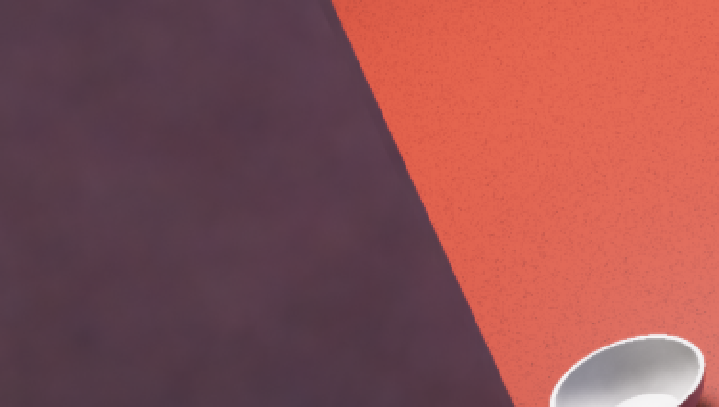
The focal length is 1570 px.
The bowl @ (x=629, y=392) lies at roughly 107.6 centimeters from the camera.
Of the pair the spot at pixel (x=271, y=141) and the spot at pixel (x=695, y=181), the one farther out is the spot at pixel (x=695, y=181).
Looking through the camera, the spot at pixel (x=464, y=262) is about 135.6 centimeters away.
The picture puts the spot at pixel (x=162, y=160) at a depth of 83.1 centimeters.
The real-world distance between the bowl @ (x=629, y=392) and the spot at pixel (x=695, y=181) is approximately 29.4 centimeters.
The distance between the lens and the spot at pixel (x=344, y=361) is 89.9 centimeters.
